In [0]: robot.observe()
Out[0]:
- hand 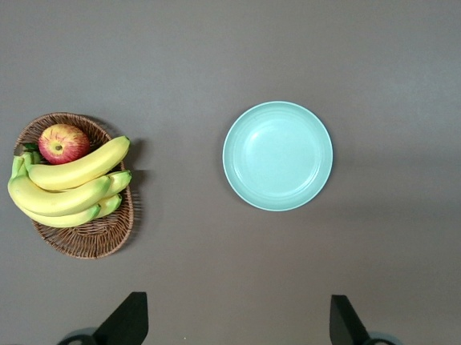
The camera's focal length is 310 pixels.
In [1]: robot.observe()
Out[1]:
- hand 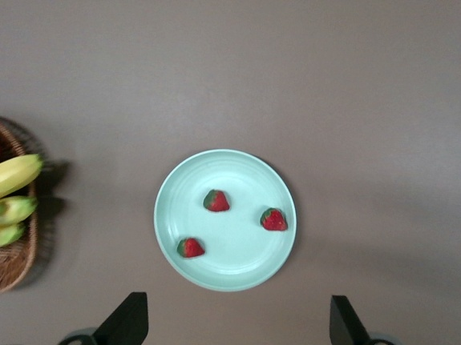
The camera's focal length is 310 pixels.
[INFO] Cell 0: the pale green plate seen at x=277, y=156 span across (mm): 201
